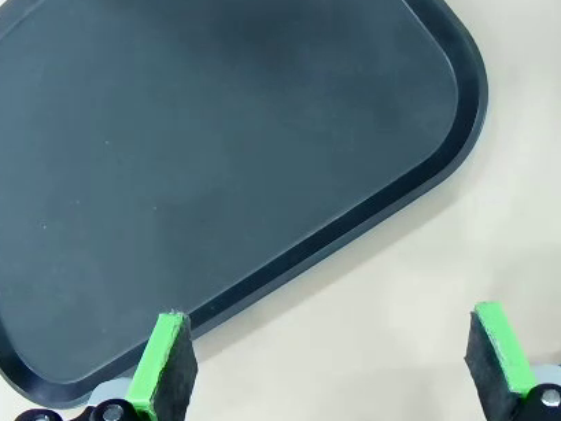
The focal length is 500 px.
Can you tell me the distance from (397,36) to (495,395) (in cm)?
20.3

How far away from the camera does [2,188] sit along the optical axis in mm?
296

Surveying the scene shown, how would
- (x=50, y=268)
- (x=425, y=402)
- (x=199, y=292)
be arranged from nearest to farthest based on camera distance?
(x=425, y=402) < (x=199, y=292) < (x=50, y=268)

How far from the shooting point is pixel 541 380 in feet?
0.307

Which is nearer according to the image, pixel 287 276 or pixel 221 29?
pixel 287 276

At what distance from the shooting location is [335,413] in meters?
0.247

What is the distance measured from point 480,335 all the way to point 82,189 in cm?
24.0

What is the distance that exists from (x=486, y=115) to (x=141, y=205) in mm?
194

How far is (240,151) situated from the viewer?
10.37 inches

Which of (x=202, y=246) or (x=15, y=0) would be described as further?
(x=15, y=0)

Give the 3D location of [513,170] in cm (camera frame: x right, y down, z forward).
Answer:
(12.0, -2.0, 23.6)

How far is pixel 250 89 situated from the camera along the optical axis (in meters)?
0.265

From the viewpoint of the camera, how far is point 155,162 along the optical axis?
10.76 inches

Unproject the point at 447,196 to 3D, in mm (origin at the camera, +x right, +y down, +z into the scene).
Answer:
(85, -7, 242)

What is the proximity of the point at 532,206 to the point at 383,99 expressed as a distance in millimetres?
97

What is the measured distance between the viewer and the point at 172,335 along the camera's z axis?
0.417ft

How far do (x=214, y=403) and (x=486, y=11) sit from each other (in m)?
0.265

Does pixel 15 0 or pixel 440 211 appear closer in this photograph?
pixel 440 211

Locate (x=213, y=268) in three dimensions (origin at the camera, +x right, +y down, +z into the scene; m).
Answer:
(-0.036, 0.031, 0.262)

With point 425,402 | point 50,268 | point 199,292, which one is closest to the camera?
point 425,402

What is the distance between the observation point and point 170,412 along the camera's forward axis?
4.41 inches

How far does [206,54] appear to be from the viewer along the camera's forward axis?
10.73 inches

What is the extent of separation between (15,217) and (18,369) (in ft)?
0.320
